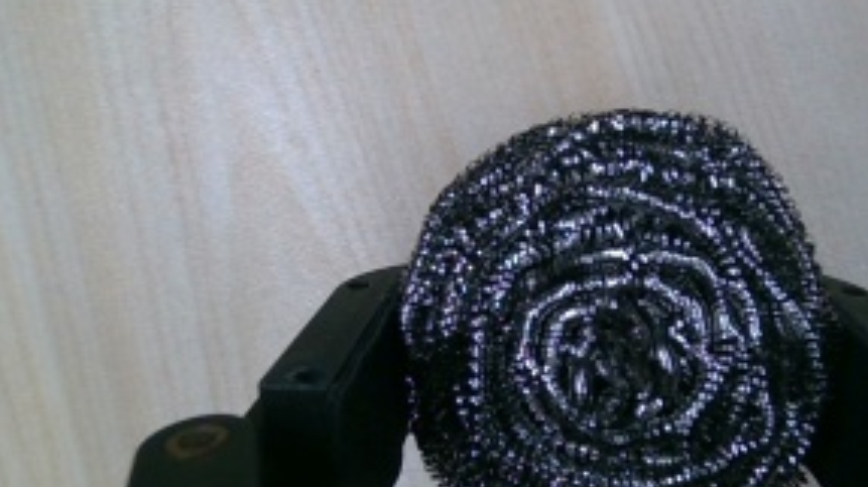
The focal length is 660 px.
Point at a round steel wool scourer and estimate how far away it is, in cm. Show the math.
Position in the image: (618, 319)
Edge pixels: (412, 359), (834, 318)
Span in the image = √((834 - 412)² + (359 - 318)²) = 424 px
Physical span ≈ 4.5 cm
Distance from the camera = focal length · physical span / span in the image = 660 · 4.5 / 424 = 7.0 cm
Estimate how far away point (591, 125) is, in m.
0.069
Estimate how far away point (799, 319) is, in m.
0.067
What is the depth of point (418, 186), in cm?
11.9
